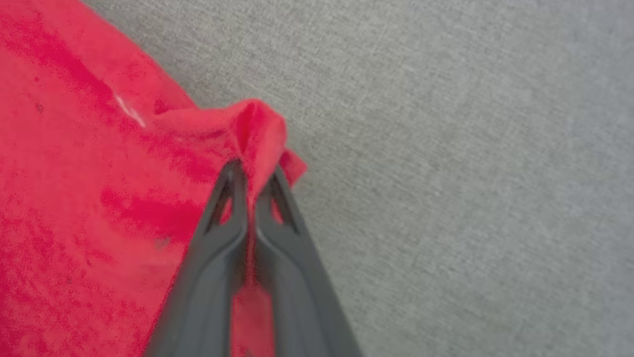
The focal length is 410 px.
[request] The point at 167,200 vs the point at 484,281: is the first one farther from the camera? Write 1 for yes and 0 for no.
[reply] 0
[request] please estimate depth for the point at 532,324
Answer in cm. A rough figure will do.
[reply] 19
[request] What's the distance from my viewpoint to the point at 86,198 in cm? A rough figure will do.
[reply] 16
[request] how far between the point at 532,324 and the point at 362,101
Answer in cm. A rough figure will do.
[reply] 12
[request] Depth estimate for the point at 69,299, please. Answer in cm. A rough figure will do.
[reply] 15
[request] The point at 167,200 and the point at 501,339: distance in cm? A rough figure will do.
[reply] 15
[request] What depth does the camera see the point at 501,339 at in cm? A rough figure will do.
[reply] 19
